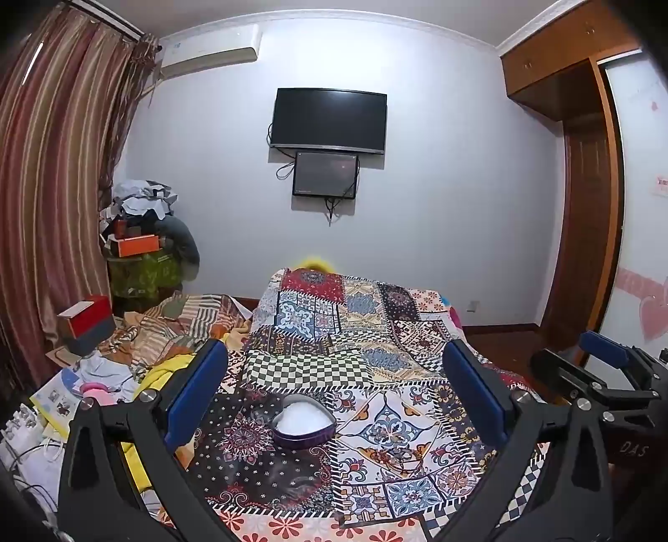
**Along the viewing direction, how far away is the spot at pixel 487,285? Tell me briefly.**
The range from the camera to the spot at pixel 487,285 is 1798 millimetres.

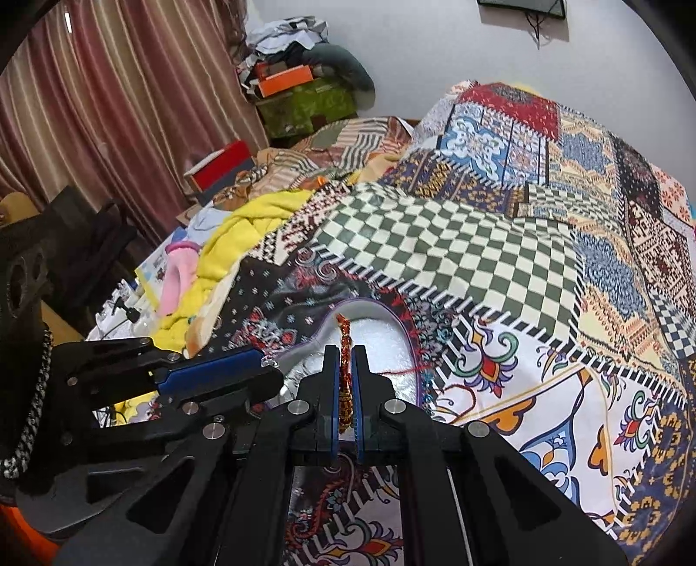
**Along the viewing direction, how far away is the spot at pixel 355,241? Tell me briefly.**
The range from the camera to the spot at pixel 355,241 is 252 millimetres.

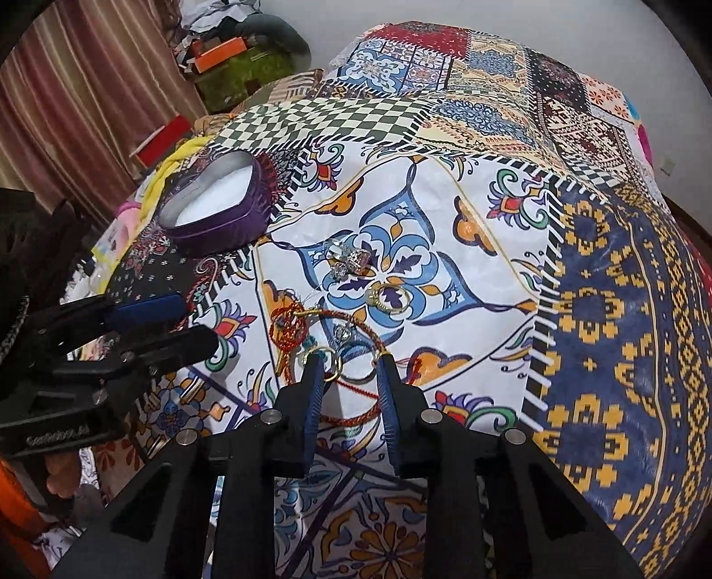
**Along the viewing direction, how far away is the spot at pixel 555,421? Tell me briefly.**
The range from the camera to the spot at pixel 555,421 is 78 millimetres.

